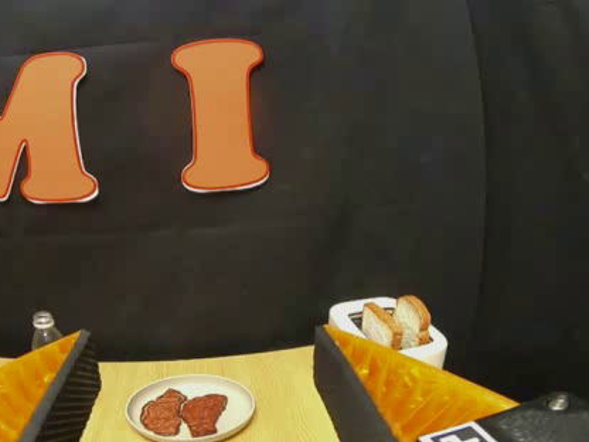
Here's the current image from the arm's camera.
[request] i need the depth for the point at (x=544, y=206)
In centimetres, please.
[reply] 75.3 centimetres
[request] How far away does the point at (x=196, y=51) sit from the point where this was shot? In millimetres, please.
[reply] 704 millimetres
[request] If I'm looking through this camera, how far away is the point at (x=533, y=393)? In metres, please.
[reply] 0.775 metres
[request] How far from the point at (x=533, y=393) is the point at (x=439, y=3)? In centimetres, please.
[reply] 90.6 centimetres
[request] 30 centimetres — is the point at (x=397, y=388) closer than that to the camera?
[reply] yes
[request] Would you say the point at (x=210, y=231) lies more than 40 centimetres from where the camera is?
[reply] yes
